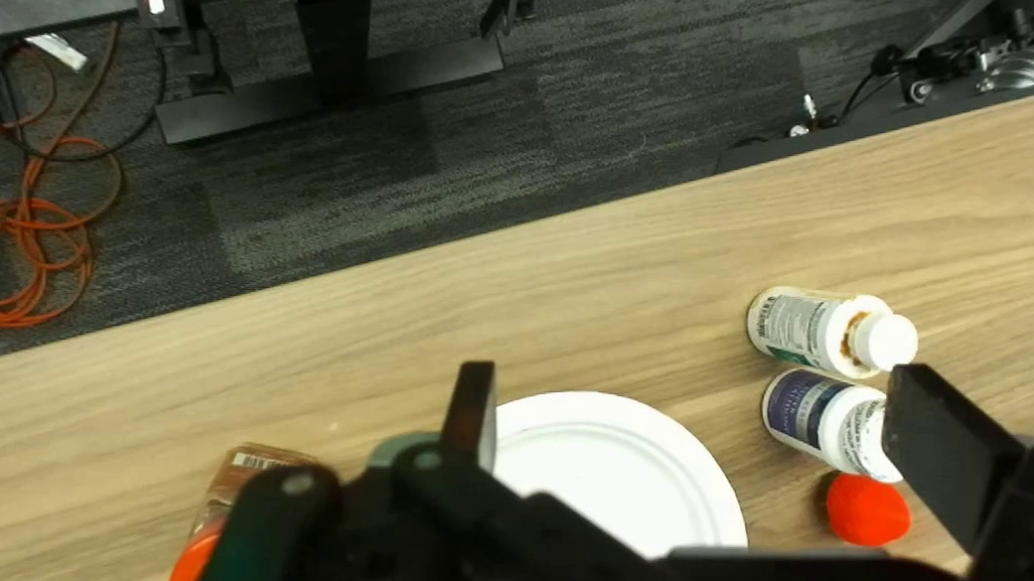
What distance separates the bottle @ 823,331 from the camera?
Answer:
Estimated at 36.3 cm.
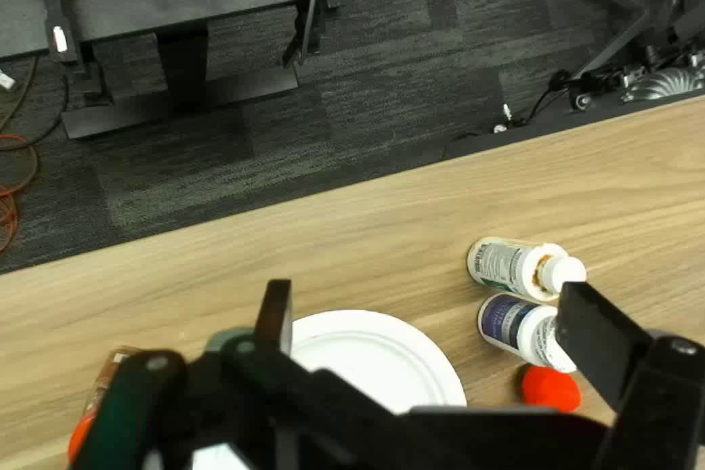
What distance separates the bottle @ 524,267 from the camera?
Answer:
Estimated at 35.7 cm.
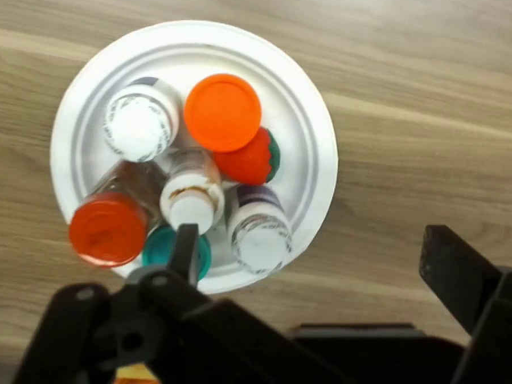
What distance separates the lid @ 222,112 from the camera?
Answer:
Estimated at 27.2 cm.
